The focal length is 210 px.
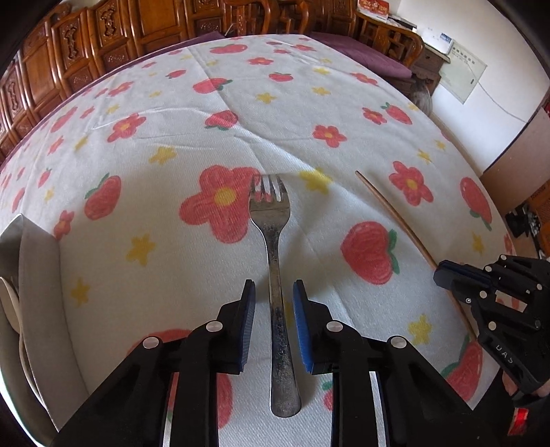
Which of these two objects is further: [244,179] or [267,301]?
[244,179]

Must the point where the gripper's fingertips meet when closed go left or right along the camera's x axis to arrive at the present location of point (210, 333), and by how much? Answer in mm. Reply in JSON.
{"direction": "left", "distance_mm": 25}

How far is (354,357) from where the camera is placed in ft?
0.198

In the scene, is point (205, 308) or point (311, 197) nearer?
point (205, 308)

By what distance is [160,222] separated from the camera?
5.65 inches

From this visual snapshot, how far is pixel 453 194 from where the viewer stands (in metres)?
0.184

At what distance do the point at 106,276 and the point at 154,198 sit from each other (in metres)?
0.075

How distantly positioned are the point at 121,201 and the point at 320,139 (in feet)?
0.637

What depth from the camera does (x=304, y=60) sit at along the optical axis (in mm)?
286

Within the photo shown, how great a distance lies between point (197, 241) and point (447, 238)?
226mm

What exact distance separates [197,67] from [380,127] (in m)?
0.303

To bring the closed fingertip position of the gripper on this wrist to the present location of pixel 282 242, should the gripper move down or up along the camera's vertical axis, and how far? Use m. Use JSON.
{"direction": "up", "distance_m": 0.029}

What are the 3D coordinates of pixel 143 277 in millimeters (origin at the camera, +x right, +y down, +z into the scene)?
(-92, 30, 126)

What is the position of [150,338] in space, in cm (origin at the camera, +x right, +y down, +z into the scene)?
(-5.0, 4.2, 6.6)

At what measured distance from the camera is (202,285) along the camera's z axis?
0.422 ft

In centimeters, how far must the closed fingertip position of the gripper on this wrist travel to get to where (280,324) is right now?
2.3

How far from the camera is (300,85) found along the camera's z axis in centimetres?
23.7

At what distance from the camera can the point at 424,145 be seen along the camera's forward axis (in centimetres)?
21.4

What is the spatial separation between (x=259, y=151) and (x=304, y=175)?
0.149 feet

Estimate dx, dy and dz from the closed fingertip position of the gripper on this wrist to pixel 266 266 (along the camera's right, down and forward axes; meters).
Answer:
(-0.005, -0.014, 0.006)

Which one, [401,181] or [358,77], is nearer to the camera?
[401,181]

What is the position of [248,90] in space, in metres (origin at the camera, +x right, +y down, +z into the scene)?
(-0.034, -0.180, 0.221)

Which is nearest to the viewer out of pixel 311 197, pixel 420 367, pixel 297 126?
pixel 420 367

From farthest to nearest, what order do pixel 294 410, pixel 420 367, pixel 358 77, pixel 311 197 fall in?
pixel 358 77
pixel 311 197
pixel 294 410
pixel 420 367

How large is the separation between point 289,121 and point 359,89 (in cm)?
17.0

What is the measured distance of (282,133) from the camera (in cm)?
18.9

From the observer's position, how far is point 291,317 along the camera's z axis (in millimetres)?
125
